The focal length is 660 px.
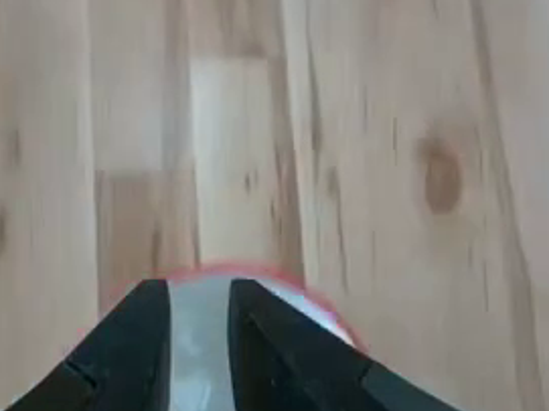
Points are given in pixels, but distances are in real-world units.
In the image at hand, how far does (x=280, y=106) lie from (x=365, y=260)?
76mm

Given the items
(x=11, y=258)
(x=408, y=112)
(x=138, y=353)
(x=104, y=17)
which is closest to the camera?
(x=138, y=353)

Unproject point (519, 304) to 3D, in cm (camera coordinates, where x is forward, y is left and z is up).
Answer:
(30.7, -10.3, -4.3)

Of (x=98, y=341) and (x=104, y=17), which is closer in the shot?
(x=98, y=341)

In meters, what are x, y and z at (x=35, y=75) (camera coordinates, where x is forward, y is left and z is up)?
(0.273, 0.104, 0.057)

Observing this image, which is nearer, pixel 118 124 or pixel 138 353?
pixel 138 353

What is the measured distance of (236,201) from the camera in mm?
285

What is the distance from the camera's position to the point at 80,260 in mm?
266

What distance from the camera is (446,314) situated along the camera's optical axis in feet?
0.981

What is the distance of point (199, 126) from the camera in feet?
0.940

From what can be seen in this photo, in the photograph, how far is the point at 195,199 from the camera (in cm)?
28.1

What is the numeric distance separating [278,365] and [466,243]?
24.0 centimetres

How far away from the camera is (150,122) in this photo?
0.282 metres

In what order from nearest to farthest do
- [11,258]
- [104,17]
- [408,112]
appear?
[11,258] < [104,17] < [408,112]

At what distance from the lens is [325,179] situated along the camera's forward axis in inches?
11.65

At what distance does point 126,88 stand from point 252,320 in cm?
21.2

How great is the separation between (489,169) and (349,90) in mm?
71

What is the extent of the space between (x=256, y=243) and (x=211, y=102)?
0.065 meters

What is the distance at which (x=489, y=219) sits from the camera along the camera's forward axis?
31.0cm

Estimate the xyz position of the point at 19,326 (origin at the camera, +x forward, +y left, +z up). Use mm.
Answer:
(257, 105, -50)

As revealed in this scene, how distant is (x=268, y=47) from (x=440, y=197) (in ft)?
0.330

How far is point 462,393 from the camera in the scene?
0.295 metres

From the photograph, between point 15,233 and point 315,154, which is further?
point 315,154
